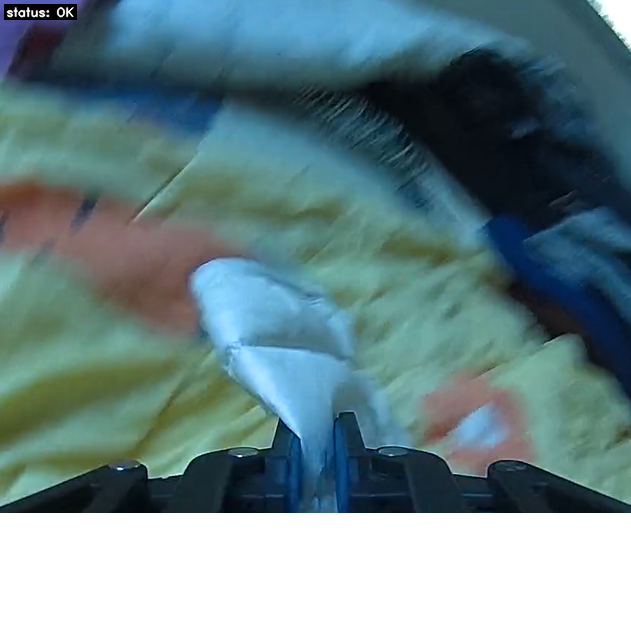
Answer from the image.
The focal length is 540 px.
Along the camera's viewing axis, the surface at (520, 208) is 60 cm out.
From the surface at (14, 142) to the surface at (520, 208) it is 52 cm.
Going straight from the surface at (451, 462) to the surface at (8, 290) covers 25 cm.
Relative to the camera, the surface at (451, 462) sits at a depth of 29 cm.
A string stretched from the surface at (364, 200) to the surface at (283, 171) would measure 8 cm.
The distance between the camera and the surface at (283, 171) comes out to 40 cm.
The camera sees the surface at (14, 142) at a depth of 26 cm.
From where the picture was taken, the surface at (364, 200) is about 44 cm away.
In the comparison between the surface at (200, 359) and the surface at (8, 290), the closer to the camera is the surface at (8, 290).
